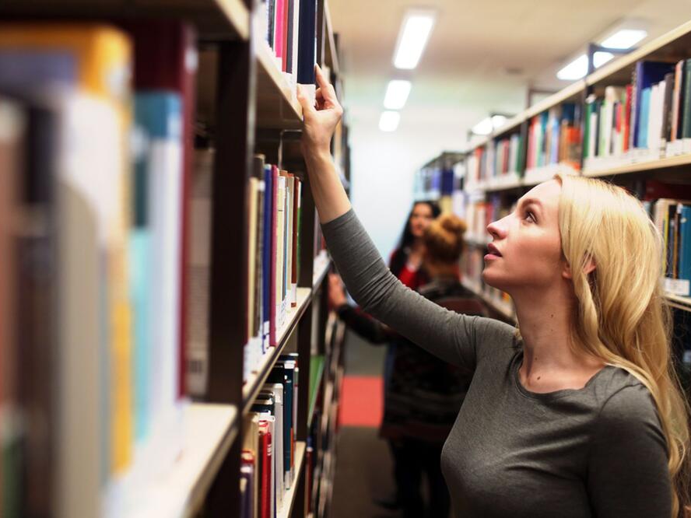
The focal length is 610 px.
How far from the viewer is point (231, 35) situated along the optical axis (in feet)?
2.12

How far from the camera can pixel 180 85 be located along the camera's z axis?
0.44 m

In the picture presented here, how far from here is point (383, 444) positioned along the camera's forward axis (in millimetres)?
4564

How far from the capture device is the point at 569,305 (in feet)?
4.38

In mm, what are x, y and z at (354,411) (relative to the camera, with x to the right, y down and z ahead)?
(78, 1335, 5328)

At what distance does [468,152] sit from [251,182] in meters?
5.92

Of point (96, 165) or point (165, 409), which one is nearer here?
point (96, 165)

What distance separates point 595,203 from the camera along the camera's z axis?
1.28m

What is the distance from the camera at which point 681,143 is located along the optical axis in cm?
211

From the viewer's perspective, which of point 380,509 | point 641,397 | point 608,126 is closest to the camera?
point 641,397

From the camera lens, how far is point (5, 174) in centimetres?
31

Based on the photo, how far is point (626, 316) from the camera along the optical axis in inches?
49.7

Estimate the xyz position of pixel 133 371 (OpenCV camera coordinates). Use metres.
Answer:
(-0.14, 0.08, 0.41)

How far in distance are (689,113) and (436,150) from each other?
896cm

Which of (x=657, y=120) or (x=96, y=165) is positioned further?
(x=657, y=120)

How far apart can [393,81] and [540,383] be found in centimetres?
646

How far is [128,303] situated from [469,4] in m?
4.68

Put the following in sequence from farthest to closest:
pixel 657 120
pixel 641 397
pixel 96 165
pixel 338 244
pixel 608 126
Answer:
pixel 608 126 → pixel 657 120 → pixel 338 244 → pixel 641 397 → pixel 96 165

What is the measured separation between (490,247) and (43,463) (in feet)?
3.97

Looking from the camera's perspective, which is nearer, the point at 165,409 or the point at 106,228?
the point at 106,228

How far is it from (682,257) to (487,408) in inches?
46.7

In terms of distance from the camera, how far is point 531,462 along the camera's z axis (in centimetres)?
119

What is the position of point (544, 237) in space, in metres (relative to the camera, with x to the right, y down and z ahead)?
(0.43, -0.05, 1.33)
